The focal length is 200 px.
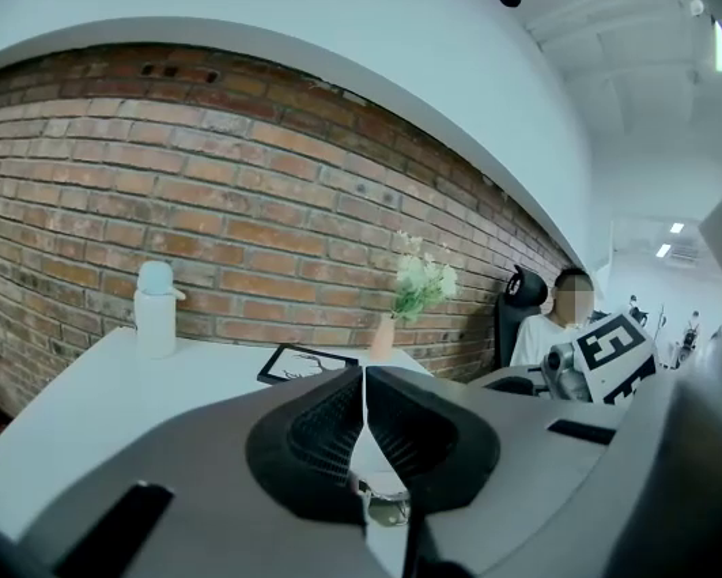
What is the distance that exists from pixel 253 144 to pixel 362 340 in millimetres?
588

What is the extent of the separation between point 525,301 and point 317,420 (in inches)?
39.71

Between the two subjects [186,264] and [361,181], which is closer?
[186,264]

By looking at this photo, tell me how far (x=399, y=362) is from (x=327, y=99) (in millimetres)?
738

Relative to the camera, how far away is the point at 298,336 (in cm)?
52.0

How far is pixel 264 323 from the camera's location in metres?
0.476

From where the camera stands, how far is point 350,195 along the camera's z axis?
0.488m

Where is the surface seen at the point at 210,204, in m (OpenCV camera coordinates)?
(-0.328, -0.176, 0.361)

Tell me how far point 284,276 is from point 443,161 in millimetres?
620

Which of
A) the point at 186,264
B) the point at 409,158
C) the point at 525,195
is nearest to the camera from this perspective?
the point at 186,264

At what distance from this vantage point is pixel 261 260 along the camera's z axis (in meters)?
0.439

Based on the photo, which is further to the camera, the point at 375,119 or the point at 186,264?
the point at 375,119

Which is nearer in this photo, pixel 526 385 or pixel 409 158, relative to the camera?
pixel 526 385

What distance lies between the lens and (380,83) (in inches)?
13.04

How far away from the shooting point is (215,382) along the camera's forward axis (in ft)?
1.032

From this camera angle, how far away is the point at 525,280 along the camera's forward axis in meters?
0.695

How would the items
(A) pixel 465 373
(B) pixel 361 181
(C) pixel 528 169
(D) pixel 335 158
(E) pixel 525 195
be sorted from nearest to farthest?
(D) pixel 335 158
(B) pixel 361 181
(C) pixel 528 169
(E) pixel 525 195
(A) pixel 465 373

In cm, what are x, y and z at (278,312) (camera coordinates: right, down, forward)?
(-20.3, 5.9, 48.4)

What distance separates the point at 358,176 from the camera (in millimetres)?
484

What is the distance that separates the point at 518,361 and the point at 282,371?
838 millimetres

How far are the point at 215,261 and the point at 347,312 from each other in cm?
35.2

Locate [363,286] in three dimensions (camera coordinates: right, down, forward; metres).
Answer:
(0.008, -0.007, 0.567)

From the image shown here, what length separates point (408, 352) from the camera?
702 millimetres
